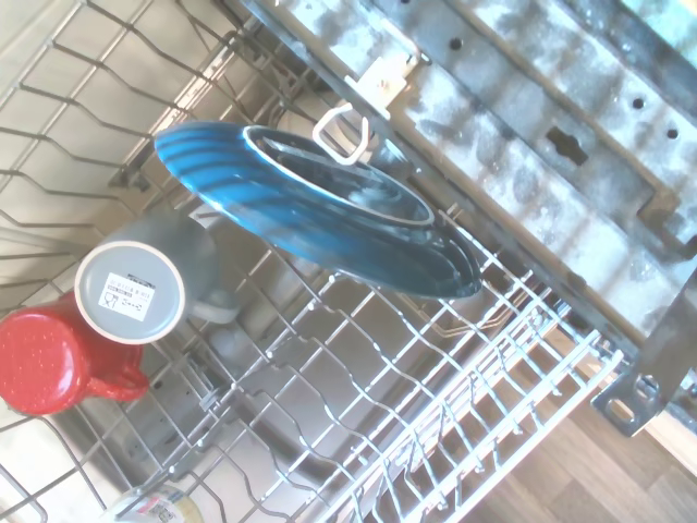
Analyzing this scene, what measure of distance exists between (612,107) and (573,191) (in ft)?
0.133

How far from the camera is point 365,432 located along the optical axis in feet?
1.958

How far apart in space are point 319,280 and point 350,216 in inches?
10.65

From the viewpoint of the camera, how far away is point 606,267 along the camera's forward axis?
29.1 cm

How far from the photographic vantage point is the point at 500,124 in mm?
300

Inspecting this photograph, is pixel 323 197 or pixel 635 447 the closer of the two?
pixel 323 197

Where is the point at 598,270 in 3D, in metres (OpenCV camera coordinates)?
(0.107, 0.002, 0.292)

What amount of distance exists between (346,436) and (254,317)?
138mm

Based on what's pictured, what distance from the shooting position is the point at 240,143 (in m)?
0.367

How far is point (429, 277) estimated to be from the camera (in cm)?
33.0

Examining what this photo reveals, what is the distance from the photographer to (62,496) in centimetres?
61.9

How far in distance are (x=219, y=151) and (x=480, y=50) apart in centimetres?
14.3

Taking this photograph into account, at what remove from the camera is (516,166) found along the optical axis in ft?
0.975

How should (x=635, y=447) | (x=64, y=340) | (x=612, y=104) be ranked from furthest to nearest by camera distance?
(x=635, y=447) → (x=64, y=340) → (x=612, y=104)

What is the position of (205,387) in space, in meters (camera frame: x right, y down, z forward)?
(-0.140, 0.112, 0.602)

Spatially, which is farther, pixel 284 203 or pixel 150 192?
pixel 150 192

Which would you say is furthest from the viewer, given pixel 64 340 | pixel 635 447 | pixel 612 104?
pixel 635 447

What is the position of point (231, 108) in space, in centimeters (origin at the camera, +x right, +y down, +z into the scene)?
(-11.7, -14.5, 60.5)

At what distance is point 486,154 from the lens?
0.299 metres

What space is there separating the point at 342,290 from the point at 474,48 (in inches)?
13.01

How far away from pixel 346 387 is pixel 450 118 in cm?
35.1

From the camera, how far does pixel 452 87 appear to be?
303 millimetres

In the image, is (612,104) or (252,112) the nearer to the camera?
(612,104)
